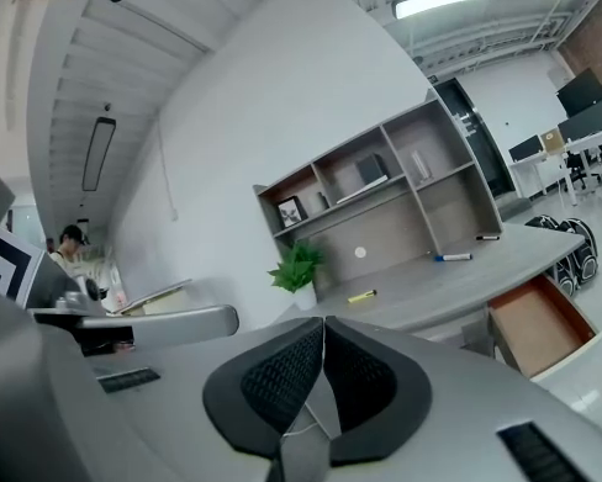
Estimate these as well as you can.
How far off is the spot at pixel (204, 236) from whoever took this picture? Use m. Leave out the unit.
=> 1.317
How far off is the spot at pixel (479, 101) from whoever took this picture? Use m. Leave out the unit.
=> 1.823
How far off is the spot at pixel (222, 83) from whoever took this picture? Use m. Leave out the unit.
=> 1.062
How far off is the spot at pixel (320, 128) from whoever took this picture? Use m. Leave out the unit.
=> 0.803
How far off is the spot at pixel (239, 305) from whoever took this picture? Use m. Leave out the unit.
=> 1.252
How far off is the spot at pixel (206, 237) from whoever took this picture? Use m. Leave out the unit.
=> 1.303
